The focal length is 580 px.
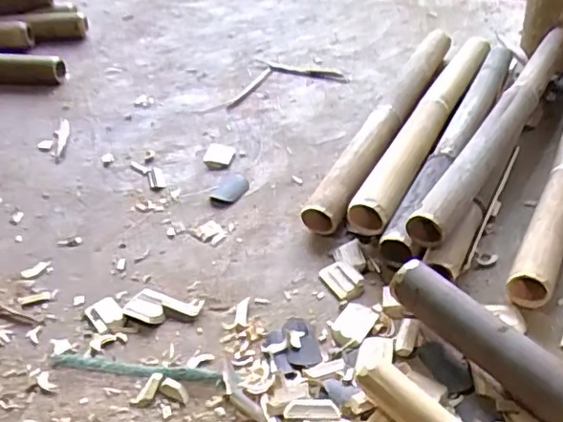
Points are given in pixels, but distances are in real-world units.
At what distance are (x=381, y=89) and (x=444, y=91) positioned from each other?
0.458 ft

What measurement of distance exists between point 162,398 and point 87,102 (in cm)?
72.0

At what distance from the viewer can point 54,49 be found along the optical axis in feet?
4.28

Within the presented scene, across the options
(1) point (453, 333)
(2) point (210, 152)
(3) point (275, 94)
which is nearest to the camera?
(1) point (453, 333)

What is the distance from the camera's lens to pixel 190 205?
90.5 centimetres

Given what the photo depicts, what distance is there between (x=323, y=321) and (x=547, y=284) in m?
0.26

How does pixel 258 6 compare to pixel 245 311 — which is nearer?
pixel 245 311

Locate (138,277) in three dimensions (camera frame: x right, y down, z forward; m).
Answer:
(-0.193, 0.089, 0.787)

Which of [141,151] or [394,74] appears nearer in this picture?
[141,151]

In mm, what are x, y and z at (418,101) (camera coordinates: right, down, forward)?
(236, -189, 1007)

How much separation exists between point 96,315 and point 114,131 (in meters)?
0.46

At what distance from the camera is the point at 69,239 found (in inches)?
33.89

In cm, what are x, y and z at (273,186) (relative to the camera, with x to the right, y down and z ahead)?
(-1.2, -3.9, 93.3)

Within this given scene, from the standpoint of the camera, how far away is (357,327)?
2.262ft

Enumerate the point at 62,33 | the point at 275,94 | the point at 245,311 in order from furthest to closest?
the point at 62,33 > the point at 275,94 > the point at 245,311

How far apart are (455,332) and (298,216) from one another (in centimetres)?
30.8

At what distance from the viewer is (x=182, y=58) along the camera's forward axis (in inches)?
49.70

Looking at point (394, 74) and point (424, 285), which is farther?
point (394, 74)

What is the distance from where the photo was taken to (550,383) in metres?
0.56

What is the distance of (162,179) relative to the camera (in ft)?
3.12

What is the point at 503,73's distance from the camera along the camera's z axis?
1.08 m

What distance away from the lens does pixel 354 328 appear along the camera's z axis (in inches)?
27.08

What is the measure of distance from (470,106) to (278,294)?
480 millimetres
